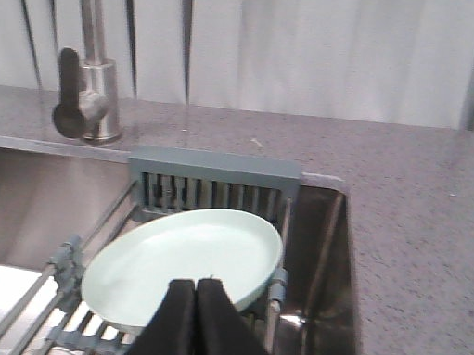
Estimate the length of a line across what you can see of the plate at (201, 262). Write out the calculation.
True span ≈ 18.0 cm
Opposite edges: (82, 290), (282, 244)
Apparent span = √((282 − 82)² + (290 − 244)²) = 205 px
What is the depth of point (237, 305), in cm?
35.0
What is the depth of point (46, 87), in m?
0.730
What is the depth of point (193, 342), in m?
0.093
